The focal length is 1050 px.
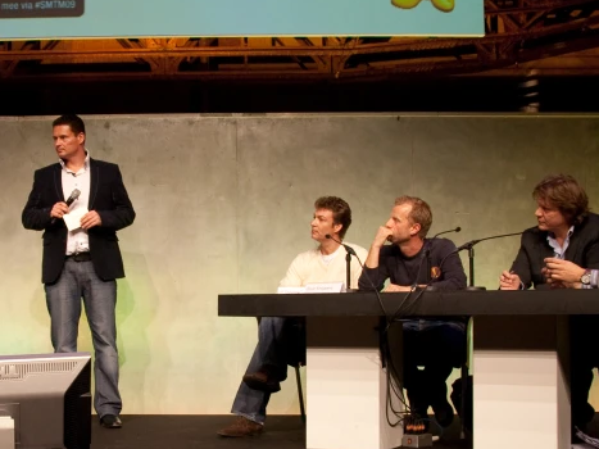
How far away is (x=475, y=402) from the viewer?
13.8 ft

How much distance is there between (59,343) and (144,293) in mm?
906

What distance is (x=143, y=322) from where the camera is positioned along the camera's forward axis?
5938 millimetres

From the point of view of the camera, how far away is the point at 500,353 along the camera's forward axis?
13.8ft

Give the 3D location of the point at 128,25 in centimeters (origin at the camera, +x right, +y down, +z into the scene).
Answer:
(-87, -102, 533)

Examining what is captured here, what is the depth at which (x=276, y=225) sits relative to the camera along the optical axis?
6021 millimetres

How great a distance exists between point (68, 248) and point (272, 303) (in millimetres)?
1447

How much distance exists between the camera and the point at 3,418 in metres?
2.59

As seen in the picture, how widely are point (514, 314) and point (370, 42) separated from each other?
3.50 m

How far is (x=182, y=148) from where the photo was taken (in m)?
6.00

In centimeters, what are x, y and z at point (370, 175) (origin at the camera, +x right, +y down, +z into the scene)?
(40, -28, 608)

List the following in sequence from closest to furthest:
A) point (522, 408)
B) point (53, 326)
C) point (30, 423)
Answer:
1. point (30, 423)
2. point (522, 408)
3. point (53, 326)

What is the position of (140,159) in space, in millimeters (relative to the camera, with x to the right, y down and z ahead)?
(-914, -374, 5988)

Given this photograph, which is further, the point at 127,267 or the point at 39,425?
the point at 127,267

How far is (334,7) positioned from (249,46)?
69.7 inches

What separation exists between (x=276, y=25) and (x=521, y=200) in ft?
5.90

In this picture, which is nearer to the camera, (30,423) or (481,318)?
(30,423)

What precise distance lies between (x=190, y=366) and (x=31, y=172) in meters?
1.44

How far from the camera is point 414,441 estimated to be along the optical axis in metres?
4.45

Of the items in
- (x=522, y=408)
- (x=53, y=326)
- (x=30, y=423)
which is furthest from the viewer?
(x=53, y=326)

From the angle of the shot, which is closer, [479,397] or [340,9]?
[479,397]

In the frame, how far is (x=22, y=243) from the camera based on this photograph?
5.92 meters

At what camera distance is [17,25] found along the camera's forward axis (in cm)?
531
